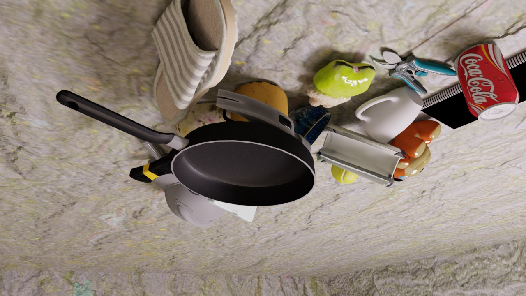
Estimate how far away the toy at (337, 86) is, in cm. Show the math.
Endpoints: (309, 102), (373, 67)
Physical size: about 11.7 cm
Size in the image = sqrt((373 - 309)^2 + (102 - 67)^2) = 73 px
Focal length: about 380 px
Distance from the camera = focal length * physical size / size in the image = 380 * 11.7 / 73 = 60.9 cm
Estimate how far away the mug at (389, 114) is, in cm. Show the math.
Endpoints: (365, 130), (417, 92)
Physical size: about 11.0 cm
Size in the image = sqrt((417 - 365)^2 + (130 - 92)^2) = 64 px
Distance from the camera = focal length * physical size / size in the image = 380 * 11.0 / 64 = 65.3 cm
